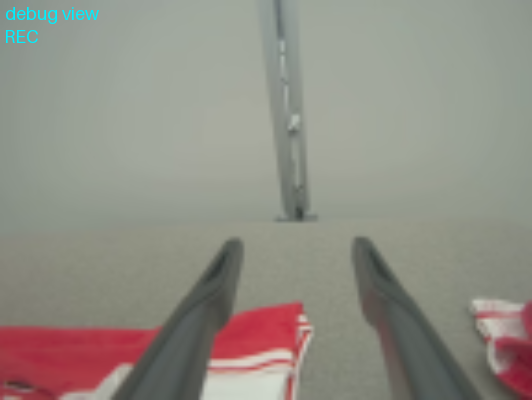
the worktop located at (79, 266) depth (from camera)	15.2 in
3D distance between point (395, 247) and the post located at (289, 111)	17.1 in
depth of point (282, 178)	27.9 in
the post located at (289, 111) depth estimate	25.7 in
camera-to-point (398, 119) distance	23.7 in
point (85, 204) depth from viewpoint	32.5 in
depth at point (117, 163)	29.9 in
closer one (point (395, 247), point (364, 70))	Point (395, 247)
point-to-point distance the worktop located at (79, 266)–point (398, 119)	25.6 in
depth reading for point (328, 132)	25.5 in
